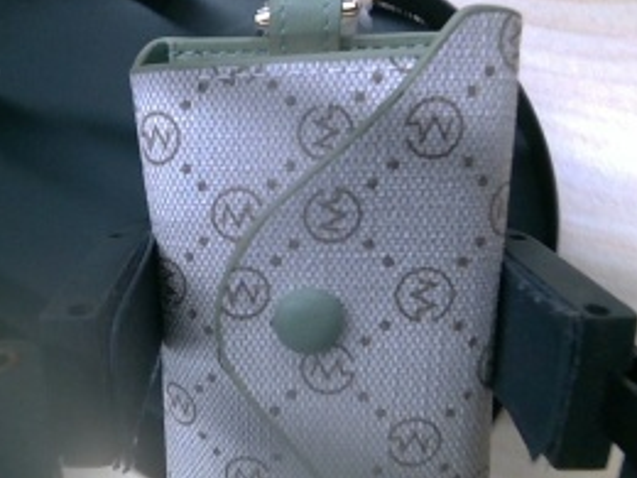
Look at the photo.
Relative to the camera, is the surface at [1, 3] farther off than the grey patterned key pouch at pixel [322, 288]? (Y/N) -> Y
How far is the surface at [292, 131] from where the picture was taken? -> about 0.075 meters
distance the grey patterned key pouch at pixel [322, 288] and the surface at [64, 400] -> about 0.038 meters
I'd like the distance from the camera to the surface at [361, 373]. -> about 0.083 meters
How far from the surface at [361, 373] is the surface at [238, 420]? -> about 0.021 meters
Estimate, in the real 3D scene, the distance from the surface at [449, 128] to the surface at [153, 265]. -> about 0.049 meters
